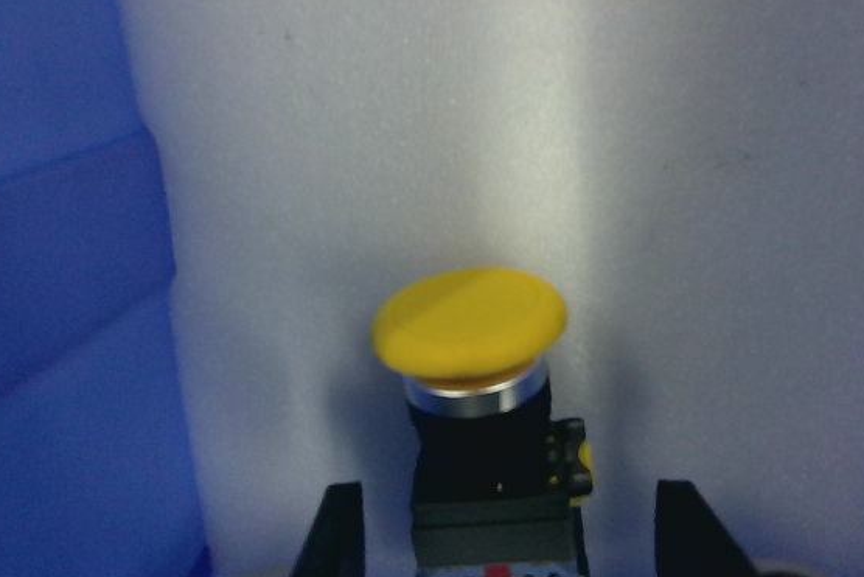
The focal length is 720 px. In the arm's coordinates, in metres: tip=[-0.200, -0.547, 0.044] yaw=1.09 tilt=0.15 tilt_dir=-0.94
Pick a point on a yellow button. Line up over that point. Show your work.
Yellow button: at (471, 321)
Going straight down, the gripper lands at: (508, 518)
Gap right in the picture ≈ -0.008 m
Gap up in the picture ≈ 0.043 m
Picture right, in the arm's axes = (cos(yaw), sin(yaw)) = (cos(1.09), sin(1.09)) = (0.462, 0.887)
Picture up, in the arm's axes = (-sin(yaw), cos(yaw)) = (-0.887, 0.462)
Move = gap right * picture right + gap up * picture up = -0.008 * (0.462, 0.887) + 0.043 * (-0.887, 0.462) = (-0.042, 0.013) m
Target = tip + move = (-0.200, -0.547) + (-0.042, 0.013) = (-0.242, -0.534) m
Length of the move = sqrt((-0.042)^2 + 0.013^2) = 0.044 m
Already lined up (within 0.02 m)? 0.044 >= 0.02, so no
